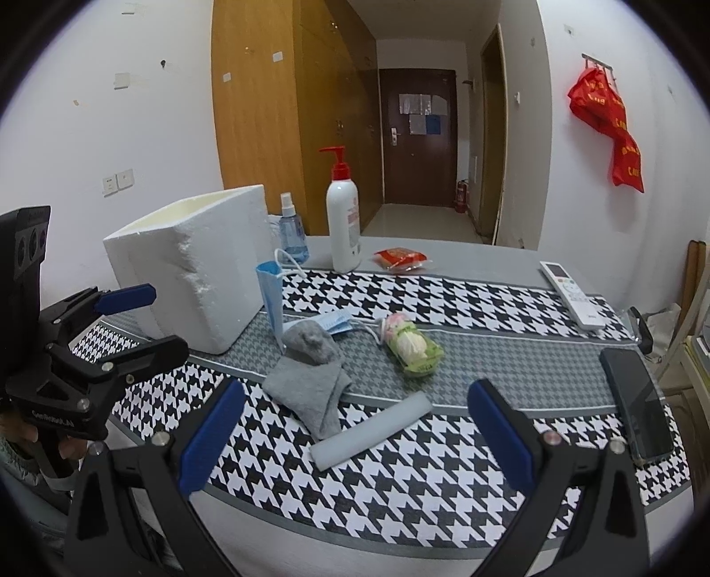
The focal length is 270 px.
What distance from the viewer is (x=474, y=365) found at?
257 mm

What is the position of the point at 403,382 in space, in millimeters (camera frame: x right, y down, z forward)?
(46, 76, 248)

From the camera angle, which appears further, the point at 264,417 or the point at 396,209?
the point at 396,209

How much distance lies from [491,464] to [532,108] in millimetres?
1646

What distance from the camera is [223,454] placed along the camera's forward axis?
185 mm

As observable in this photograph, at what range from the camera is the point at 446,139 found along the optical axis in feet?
9.941

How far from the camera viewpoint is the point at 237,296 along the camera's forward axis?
1.007 ft

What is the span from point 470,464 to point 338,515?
0.106 m

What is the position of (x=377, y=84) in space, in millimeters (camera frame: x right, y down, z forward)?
(302, -2928, 2793)

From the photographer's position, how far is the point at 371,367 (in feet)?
0.877

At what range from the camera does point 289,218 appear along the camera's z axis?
44.1cm

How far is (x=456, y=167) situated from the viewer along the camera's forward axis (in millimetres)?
3213

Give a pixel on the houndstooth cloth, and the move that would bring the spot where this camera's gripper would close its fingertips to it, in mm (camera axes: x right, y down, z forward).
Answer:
(399, 479), offset (32, 94, 39)

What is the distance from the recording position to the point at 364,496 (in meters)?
0.159

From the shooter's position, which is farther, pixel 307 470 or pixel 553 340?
pixel 553 340

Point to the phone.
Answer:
(639, 404)

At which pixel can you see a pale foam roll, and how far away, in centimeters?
[370, 433], 19.5 centimeters

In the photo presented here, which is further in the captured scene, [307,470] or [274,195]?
[274,195]

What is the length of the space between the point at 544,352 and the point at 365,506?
0.252m

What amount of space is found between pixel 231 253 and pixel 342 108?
208.7 cm

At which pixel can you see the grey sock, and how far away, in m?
[310,377], 0.229 m
